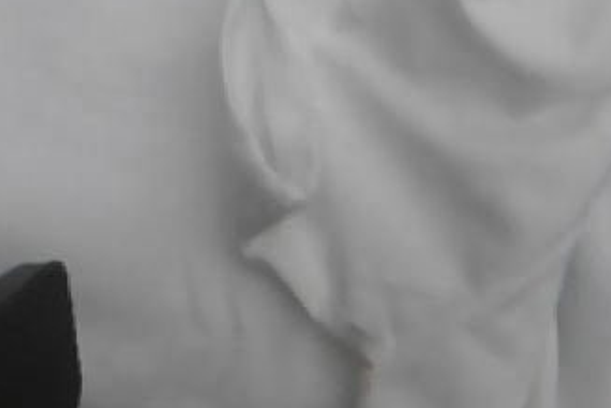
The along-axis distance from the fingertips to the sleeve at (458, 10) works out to 7.4cm.
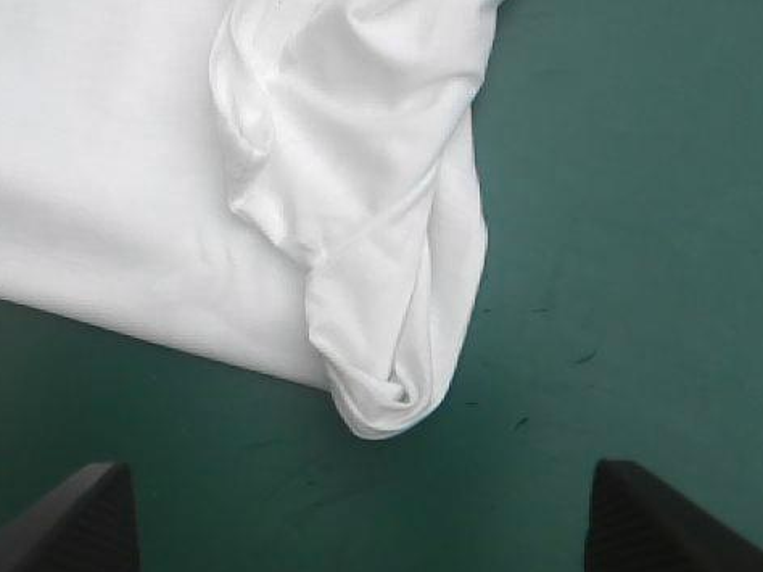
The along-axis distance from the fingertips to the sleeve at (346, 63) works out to 17.9cm.
